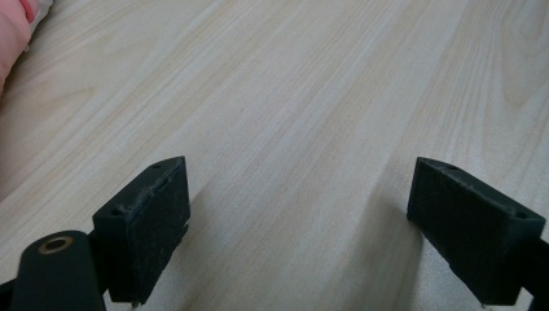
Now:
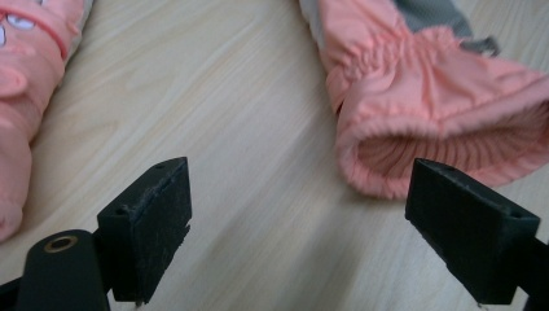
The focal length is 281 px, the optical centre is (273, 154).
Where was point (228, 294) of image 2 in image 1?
[223, 274]
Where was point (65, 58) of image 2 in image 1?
[32, 21]
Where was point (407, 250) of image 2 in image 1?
hidden
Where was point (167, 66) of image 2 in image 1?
[150, 28]
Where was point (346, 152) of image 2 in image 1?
moved
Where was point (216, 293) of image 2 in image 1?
[209, 273]
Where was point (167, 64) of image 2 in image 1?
[150, 26]
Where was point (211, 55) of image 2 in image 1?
[199, 14]
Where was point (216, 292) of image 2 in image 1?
[209, 271]
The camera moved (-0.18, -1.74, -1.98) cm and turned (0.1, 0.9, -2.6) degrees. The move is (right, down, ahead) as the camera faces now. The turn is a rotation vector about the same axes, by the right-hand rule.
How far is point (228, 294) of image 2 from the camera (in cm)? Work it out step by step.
In image 1: (223, 274)
Lens distortion: small
With the camera's turn undone = (223, 274) rotated by (-0.1, -0.9, 2.6) degrees = (213, 272)
Parallax in y = 272 - 294 = -22 px
Pixels from centre = 272 - 154 = 118 px
Depth = (focal length * move down - pixels from centre * move ahead) / parallax = (281 * (-1.74) - 118 * (-1.98)) / (-22) = (-488.94 - (-233.64)) / (-22) = -255.3 / (-22) = 11.6 cm
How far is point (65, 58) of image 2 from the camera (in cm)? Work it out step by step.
In image 1: (32, 21)
Lens distortion: small
With the camera's turn undone = (32, 21) rotated by (-0.1, -0.9, 2.6) degrees = (31, 9)
Parallax in y = 9 - 58 = -49 px
Pixels from centre = 9 - 154 = -145 px
Depth = (focal length * move down - pixels from centre * move ahead) / parallax = (281 * (-1.74) - (-145) * (-1.98)) / (-49) = (-488.94 - 287.1) / (-49) = -776.04 / (-49) = 15.8 cm
